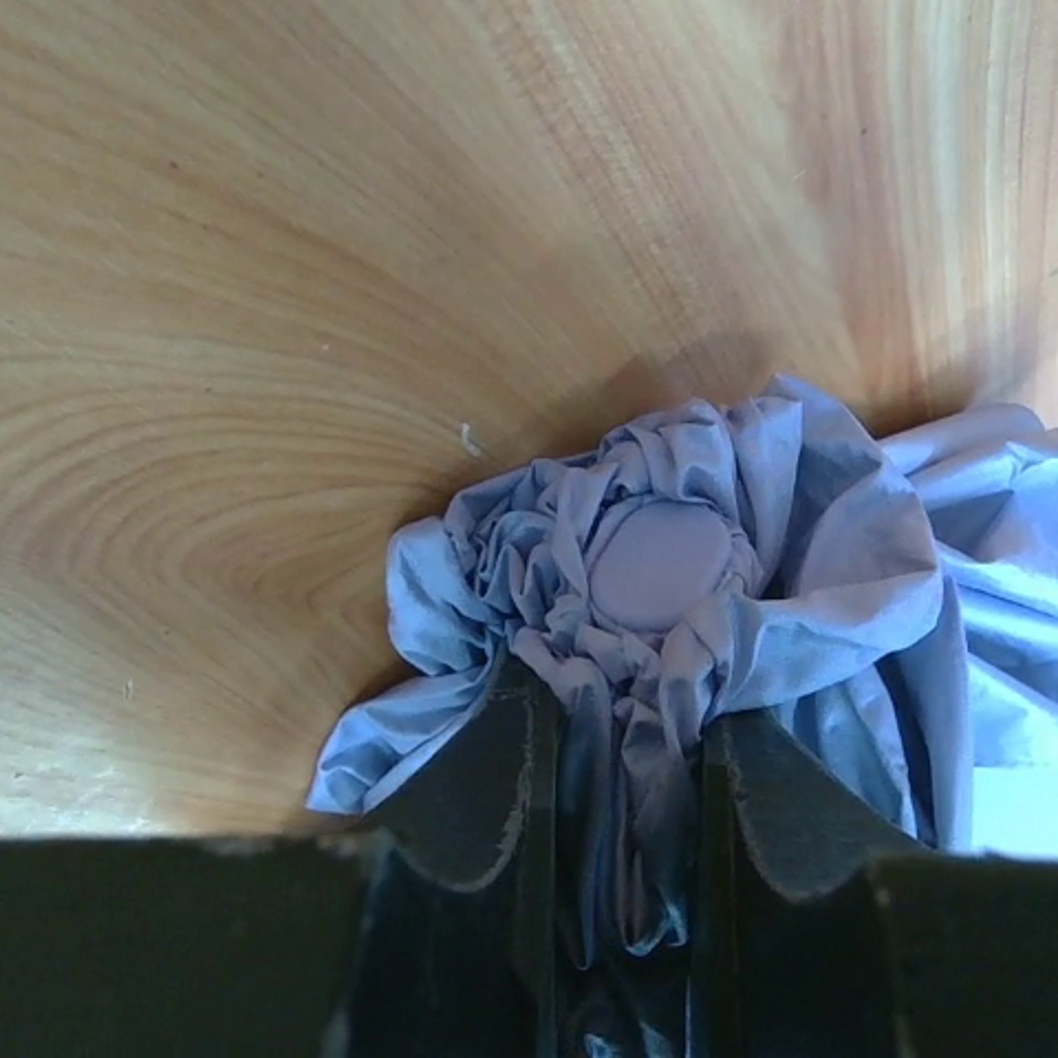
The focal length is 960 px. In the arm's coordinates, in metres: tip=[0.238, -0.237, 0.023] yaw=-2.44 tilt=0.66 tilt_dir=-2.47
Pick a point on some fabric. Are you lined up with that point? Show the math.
Fabric: pixel (895, 589)
Spot straight below the gripper: (557, 562)
Error right in the image ≈ 0.022 m
Error up in the image ≈ 0.027 m, ignoring height (the point only appears below the landing spot because of the viewpoint)
Image right, in the arm's axes = (cos(yaw), sin(yaw)) = (cos(-2.44), sin(-2.44)) = (-0.764, -0.645)
Image up, in the arm's axes = (-sin(yaw), cos(yaw)) = (0.645, -0.764)
Move = error right × image right + error up × image up = 0.022 × (-0.764, -0.645) + 0.027 × (0.645, -0.764) = (0.001, -0.035) m
New position = tip + move = (0.238, -0.237) + (0.001, -0.035) = (0.239, -0.272) m
Distance to move = √(0.001² + (-0.035)²) = 0.035 m
Lined up (within 0.02 m)? 0.035 ≥ 0.02, so no
